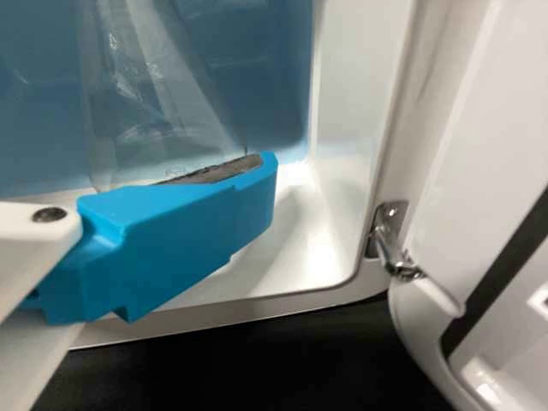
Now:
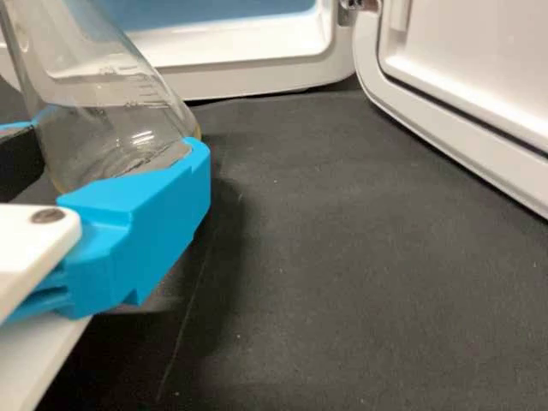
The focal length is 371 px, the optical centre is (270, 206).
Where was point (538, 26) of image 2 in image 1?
out of view
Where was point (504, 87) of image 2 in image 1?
out of view
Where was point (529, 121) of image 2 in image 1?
out of view
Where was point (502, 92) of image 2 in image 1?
out of view
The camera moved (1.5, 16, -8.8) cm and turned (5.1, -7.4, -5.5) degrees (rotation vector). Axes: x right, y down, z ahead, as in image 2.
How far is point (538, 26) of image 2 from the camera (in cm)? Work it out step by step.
Same point in image 1: out of view, so can't triangulate
Depth by eye ≈ 13.3 cm
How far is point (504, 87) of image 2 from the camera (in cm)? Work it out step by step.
Same point in image 1: out of view, so can't triangulate
Depth by eye ≈ 15.3 cm
